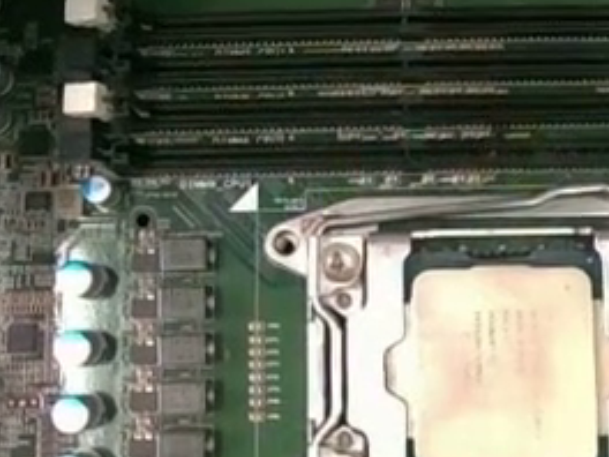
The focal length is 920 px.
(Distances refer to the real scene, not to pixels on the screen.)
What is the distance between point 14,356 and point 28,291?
14 mm

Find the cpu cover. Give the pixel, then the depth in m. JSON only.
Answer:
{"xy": [499, 370], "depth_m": 0.189}

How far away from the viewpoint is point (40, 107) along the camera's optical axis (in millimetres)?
215

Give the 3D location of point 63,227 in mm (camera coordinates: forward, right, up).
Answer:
(211, -53, 0)

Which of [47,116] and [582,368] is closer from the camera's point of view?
[582,368]

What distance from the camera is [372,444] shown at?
0.19 meters

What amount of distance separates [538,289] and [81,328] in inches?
3.91

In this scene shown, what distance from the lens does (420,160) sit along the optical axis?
0.20 m

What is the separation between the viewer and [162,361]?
7.79 inches

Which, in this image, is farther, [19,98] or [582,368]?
[19,98]

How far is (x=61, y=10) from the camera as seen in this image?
0.22 m

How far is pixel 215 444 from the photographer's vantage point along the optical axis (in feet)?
0.66

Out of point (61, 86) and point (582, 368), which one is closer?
point (582, 368)

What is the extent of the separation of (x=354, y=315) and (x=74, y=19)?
0.09 metres

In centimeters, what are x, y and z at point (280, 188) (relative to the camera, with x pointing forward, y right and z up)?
(20.7, -0.5, 0.9)

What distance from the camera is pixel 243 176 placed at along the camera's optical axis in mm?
208

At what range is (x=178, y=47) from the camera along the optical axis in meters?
0.21

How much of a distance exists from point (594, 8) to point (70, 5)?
11.5 cm
